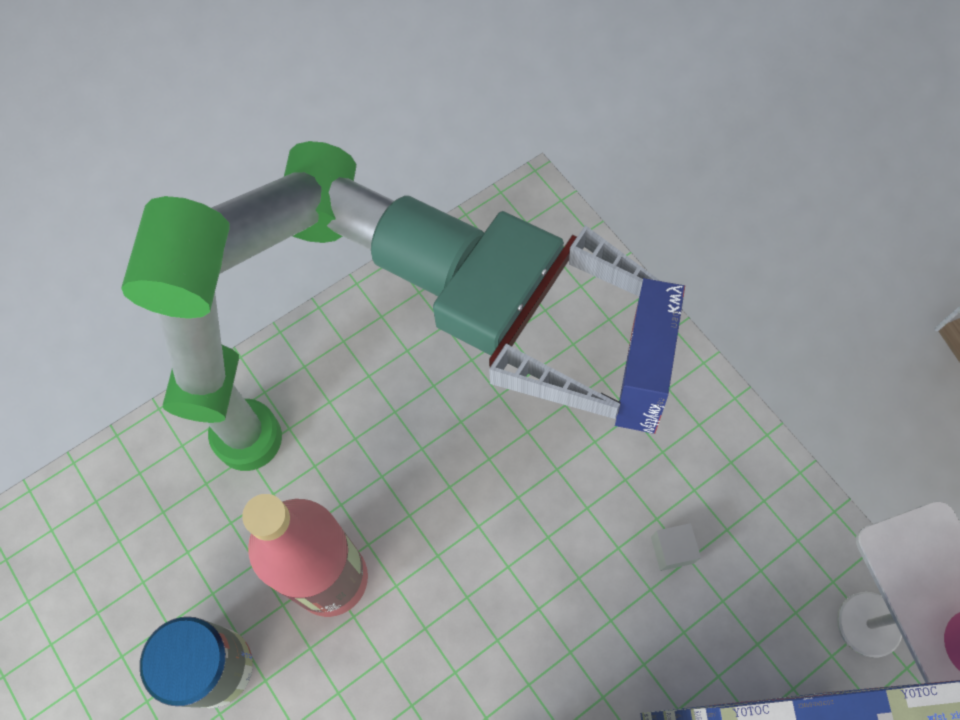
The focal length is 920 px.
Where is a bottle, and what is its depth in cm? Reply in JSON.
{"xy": [304, 554], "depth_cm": 71.2}
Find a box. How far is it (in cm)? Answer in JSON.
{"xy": [650, 356], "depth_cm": 60.6}
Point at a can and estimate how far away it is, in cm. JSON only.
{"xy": [195, 664], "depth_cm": 79.1}
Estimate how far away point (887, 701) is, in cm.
58.6
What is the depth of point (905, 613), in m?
0.750
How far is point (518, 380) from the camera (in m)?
0.630
